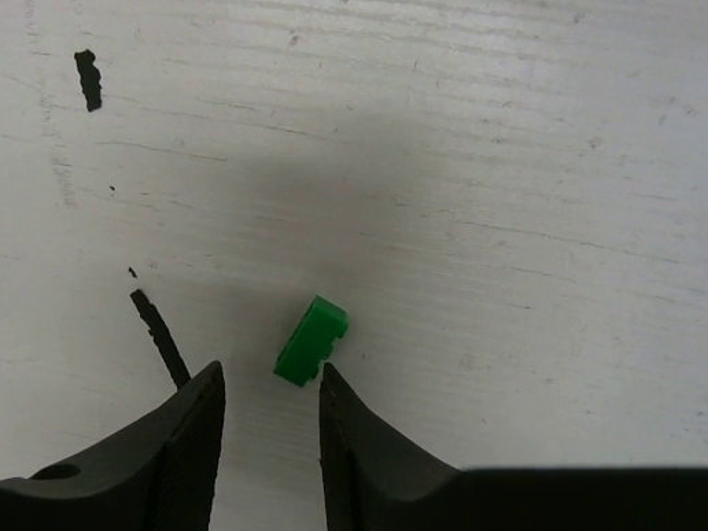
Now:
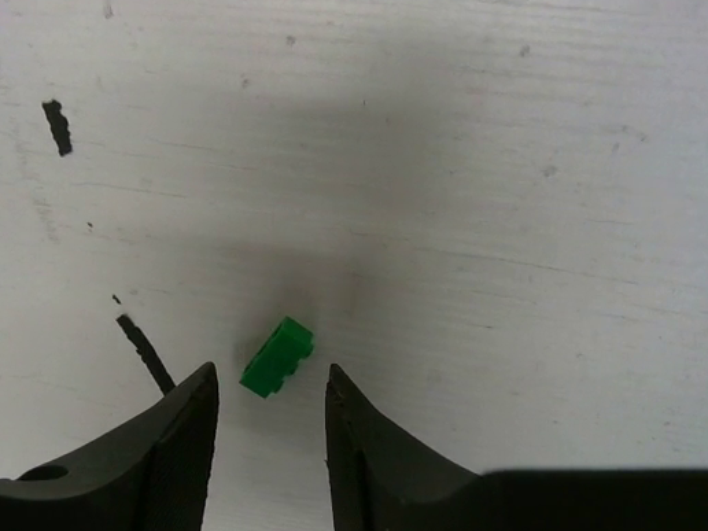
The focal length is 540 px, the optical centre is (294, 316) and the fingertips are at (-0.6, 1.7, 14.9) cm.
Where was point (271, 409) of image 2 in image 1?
[299, 399]
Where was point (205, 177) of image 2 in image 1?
[241, 140]
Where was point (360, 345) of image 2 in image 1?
[392, 326]
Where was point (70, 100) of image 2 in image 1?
[105, 51]
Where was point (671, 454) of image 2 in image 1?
[702, 448]
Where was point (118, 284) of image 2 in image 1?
[136, 255]
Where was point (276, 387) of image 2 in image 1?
[312, 374]
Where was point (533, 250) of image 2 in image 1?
[574, 225]
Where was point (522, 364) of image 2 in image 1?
[557, 348]
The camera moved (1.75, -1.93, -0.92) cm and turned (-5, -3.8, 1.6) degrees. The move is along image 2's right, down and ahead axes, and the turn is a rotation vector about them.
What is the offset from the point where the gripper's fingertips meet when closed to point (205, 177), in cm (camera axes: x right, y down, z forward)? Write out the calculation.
Same point in image 1: (241, 140)
Lens distortion: small
Corrected for the turn = (241, 140) rotated by (5, 3.8, -1.6) degrees = (270, 88)
Disparity in y = 88 - 177 = -89 px
Pixels from centre = 88 - 316 = -228 px
Depth = (focal length * move down - pixels from centre * move ahead) / disparity = (540 * (-1.93) - (-228) * (-0.92)) / (-89) = (-1042.2 - 209.76) / (-89) = -1251.96 / (-89) = 14.1 cm
Right of the camera = (x - centre x) * depth / focal length = (205 - 294) * 14.1 / 540 = -2.3 cm
Down from the camera = (y - centre y) * depth / focal length = (177 - 316) * 14.1 / 540 = -3.6 cm
Offset = (right, down, depth) - fingertips = (-2.3, -3.6, 14.1) - (-0.6, 1.7, 14.9) = (-1.7, -5.3, -0.8) cm
If I closed now, would that point be between the fingertips? no
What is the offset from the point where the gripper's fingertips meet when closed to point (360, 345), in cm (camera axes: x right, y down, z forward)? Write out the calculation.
Same point in image 1: (392, 326)
Lens distortion: small
Corrected for the turn = (392, 326) rotated by (5, 3.8, -1.6) degrees = (429, 275)
Disparity in y = 275 - 345 = -70 px
Pixels from centre = 275 - 316 = -41 px
Depth = (focal length * move down - pixels from centre * move ahead) / disparity = (540 * (-1.93) - (-41) * (-0.92)) / (-70) = (-1042.2 - 37.72) / (-70) = -1079.92 / (-70) = 15.4 cm
Right of the camera = (x - centre x) * depth / focal length = (360 - 294) * 15.4 / 540 = 1.9 cm
Down from the camera = (y - centre y) * depth / focal length = (345 - 316) * 15.4 / 540 = 0.8 cm
Offset = (right, down, depth) - fingertips = (1.9, 0.8, 15.4) - (-0.6, 1.7, 14.9) = (2.5, -0.9, 0.5) cm
If I closed now, would that point be between the fingertips? maybe
